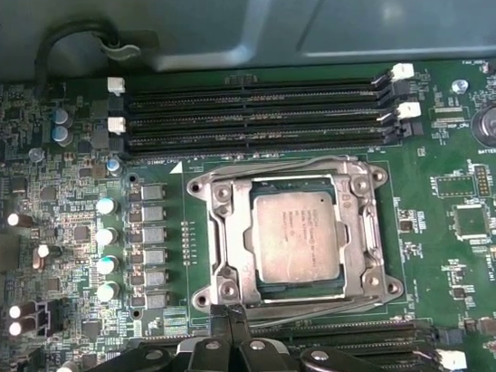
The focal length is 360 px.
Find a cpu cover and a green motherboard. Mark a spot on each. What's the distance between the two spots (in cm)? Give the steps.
Cpu cover: pixel (349, 221), depth ≈ 17.4 cm
Green motherboard: pixel (80, 221), depth ≈ 18.0 cm
Difference across the image ≈ 13.4 cm
Depth difference = 18.0 − 17.4 = 0.6 cm
Distance = √(difference across the image² + depth difference²) = √(13.4² + 0.6²) = 13.4 cm
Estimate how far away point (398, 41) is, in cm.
17.9
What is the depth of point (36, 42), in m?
0.160
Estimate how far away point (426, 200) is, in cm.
18.3
